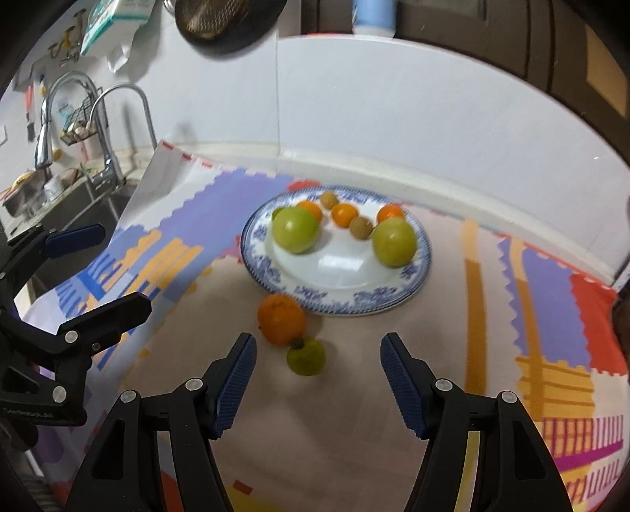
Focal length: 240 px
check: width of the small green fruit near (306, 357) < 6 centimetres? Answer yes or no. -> yes
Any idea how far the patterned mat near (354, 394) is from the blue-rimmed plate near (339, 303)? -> ~80 millimetres
